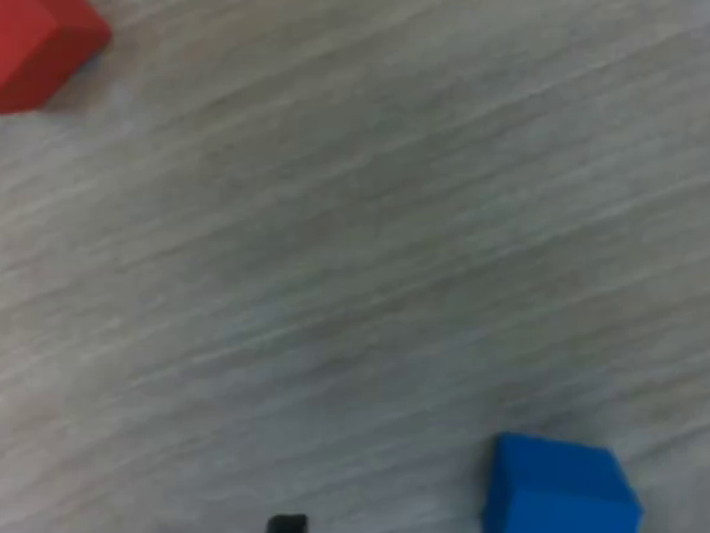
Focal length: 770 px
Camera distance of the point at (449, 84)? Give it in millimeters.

158mm

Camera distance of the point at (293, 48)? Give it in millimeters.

159mm

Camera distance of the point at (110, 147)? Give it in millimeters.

167mm

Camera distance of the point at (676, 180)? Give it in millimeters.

160mm

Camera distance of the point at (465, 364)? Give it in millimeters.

174mm

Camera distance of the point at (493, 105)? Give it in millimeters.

159mm

